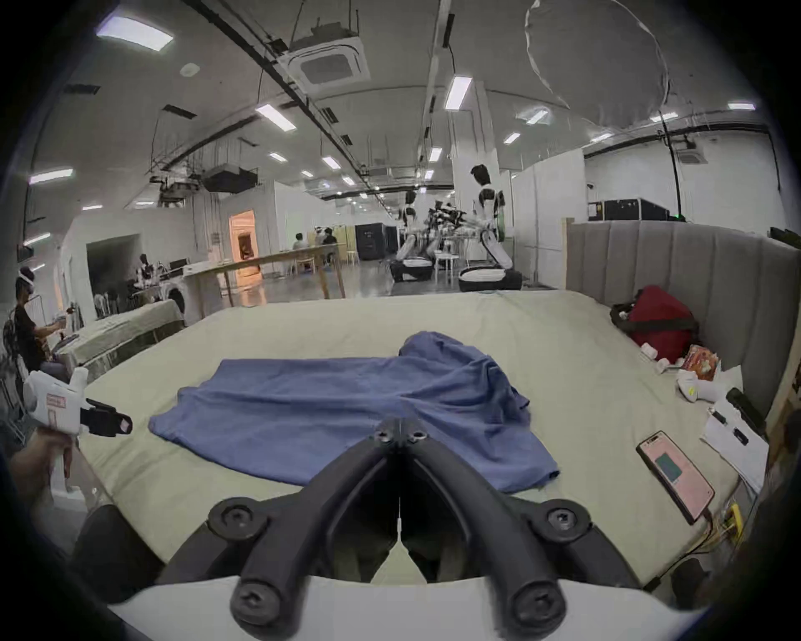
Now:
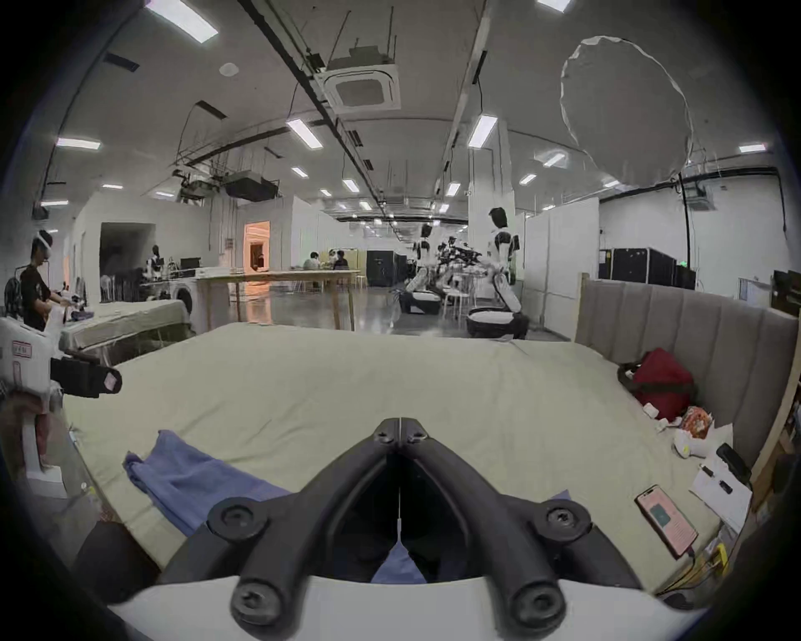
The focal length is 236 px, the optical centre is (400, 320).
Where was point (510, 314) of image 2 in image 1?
[501, 271]
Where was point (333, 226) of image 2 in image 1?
[319, 206]
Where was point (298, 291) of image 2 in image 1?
[290, 274]
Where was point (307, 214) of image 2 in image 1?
[290, 198]
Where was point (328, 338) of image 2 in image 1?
[314, 308]
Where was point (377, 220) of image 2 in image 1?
[362, 195]
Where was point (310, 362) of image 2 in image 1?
[292, 331]
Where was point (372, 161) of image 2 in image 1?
[350, 136]
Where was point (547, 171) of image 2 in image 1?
[530, 129]
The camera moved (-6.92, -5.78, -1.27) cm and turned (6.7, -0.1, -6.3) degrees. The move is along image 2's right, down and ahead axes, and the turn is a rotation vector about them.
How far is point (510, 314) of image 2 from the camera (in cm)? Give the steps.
Same point in image 1: (501, 271)
Lens distortion: small
Corrected for the turn = (501, 271) rotated by (-6.7, 0.1, 6.3) degrees = (503, 310)
Parallax in x = 503 - 510 = -7 px, too small to triangulate
Depth by eye ~ 242.0 cm
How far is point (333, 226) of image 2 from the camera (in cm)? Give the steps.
Same point in image 1: (319, 206)
Lens distortion: too large to triangulate
Depth by eye ~ 781.1 cm
